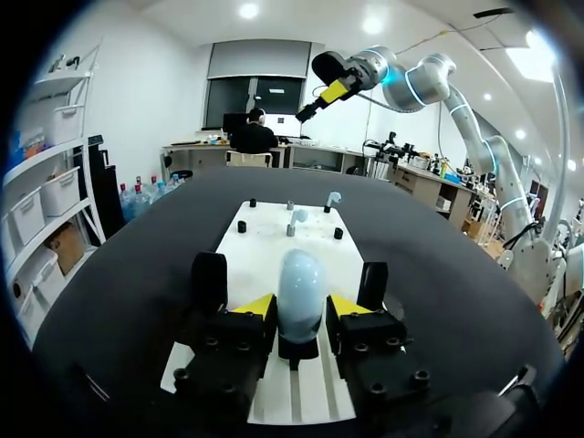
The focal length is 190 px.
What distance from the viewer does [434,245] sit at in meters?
0.26

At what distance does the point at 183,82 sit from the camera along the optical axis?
1844 millimetres

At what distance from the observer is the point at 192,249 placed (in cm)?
19.2

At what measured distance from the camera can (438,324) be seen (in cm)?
12.6

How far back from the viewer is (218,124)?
97.87 inches

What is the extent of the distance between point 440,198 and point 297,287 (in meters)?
2.32

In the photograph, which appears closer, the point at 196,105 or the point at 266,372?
the point at 266,372

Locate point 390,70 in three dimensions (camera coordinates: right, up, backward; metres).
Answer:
(0.220, 0.377, -0.325)

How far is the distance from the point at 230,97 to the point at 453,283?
3193mm

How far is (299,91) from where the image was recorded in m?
2.35

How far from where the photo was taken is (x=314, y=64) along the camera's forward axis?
29.3 cm

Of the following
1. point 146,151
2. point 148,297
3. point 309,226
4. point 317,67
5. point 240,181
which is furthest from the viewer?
point 146,151

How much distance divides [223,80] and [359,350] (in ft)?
10.96

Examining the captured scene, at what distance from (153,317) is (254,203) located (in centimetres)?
22.3

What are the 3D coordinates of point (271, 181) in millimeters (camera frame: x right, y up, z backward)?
(-75, 107, -480)

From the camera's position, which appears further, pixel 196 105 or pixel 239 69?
pixel 196 105

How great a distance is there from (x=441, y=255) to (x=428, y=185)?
5.733ft

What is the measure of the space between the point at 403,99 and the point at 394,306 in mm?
447

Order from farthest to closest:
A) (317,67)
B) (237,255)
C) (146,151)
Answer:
1. (146,151)
2. (317,67)
3. (237,255)

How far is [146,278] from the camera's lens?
0.14m

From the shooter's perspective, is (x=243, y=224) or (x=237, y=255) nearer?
(x=237, y=255)

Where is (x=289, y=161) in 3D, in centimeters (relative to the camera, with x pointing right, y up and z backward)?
(-14.3, 77.4, -235.4)

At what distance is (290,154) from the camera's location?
2321 mm
